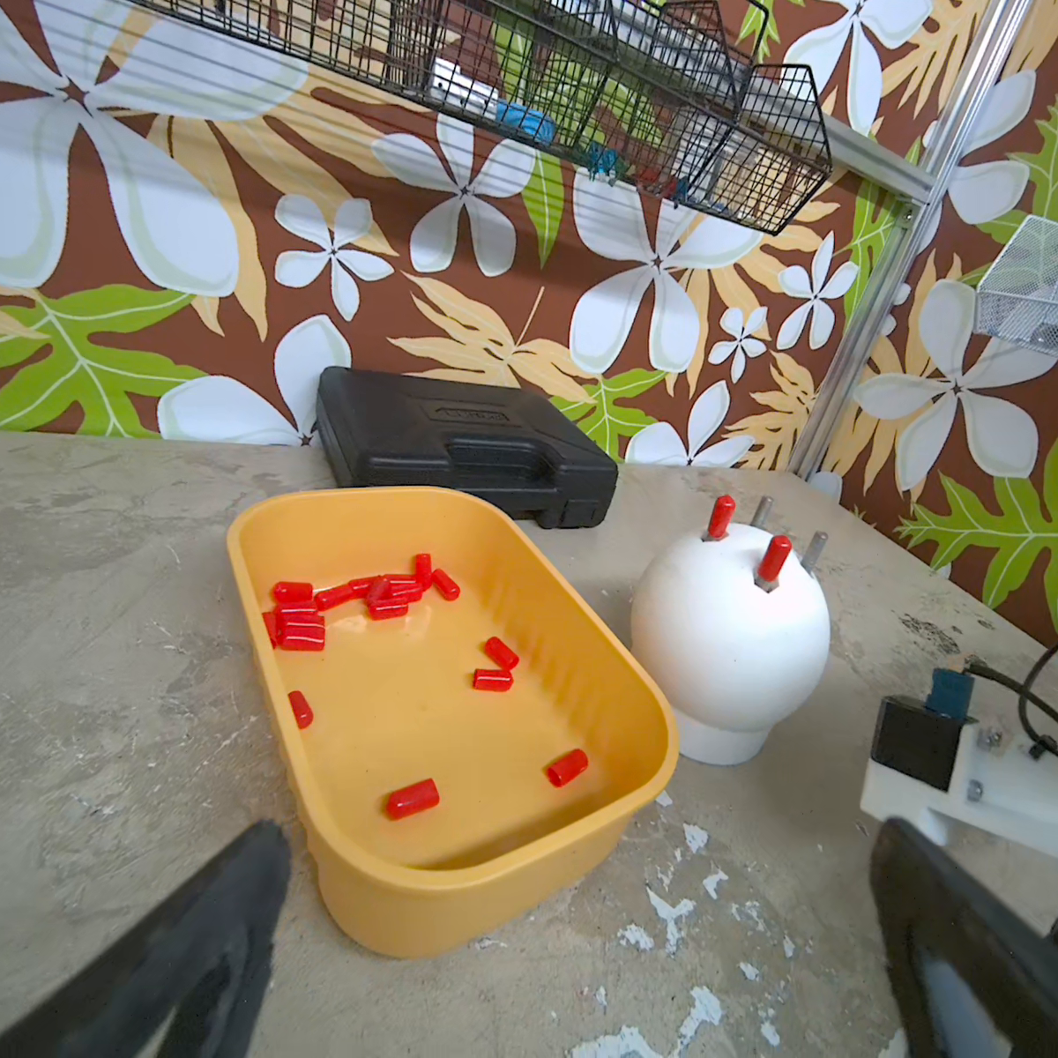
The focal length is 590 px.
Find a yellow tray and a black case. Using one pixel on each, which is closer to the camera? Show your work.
Yellow tray: pixel (435, 875), depth: about 18.8 cm
Black case: pixel (488, 443), depth: about 50.3 cm
Comparison: 18.8 < 50.3
Closer: yellow tray
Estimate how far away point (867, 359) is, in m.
0.89
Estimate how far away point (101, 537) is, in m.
0.37
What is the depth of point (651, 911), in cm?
26.9
